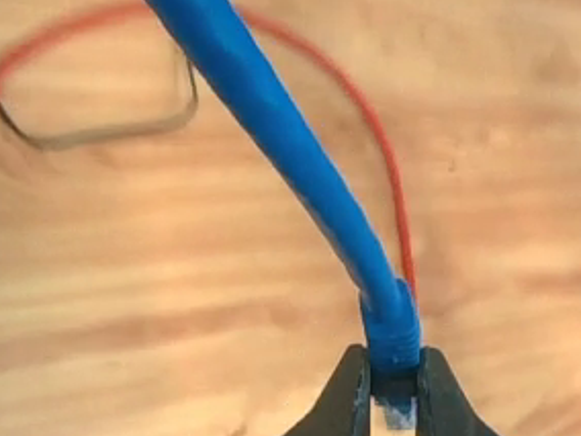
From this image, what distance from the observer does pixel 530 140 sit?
1.972ft

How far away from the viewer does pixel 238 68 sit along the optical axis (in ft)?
0.27

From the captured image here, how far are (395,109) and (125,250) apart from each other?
215mm

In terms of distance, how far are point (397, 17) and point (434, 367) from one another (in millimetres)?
458

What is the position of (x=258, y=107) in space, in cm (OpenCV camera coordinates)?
(-0.3, -1.2, 8.7)

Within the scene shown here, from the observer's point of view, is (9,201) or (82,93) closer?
(9,201)

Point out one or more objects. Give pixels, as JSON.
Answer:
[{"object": "thick blue cable", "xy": [203, 15]}]

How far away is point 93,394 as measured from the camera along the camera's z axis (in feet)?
1.24

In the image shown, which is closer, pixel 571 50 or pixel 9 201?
pixel 9 201

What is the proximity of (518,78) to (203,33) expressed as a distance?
0.57 metres

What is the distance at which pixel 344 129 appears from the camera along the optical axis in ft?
1.65

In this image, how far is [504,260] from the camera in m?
0.55

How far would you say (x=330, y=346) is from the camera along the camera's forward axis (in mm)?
453

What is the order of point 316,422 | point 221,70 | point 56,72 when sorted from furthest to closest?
point 56,72 > point 316,422 > point 221,70

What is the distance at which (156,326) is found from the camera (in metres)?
0.40

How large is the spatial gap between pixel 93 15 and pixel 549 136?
357 mm

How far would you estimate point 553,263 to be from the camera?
57.8cm

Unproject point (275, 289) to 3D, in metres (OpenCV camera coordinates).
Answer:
(-0.007, 0.040, 0.445)
